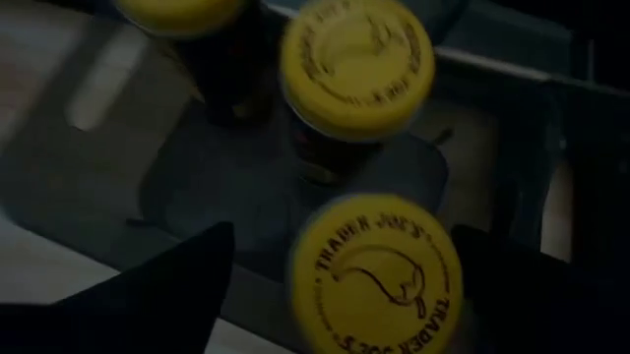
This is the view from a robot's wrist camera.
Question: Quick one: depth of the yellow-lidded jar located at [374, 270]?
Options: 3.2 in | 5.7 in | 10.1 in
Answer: 3.2 in

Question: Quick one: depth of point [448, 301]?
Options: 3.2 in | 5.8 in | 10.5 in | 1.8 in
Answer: 3.2 in

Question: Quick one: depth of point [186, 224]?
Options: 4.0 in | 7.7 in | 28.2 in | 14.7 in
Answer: 7.7 in

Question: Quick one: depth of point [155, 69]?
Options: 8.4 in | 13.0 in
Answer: 8.4 in

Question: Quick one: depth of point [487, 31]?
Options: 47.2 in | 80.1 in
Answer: 47.2 in

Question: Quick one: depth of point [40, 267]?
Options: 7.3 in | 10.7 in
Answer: 7.3 in

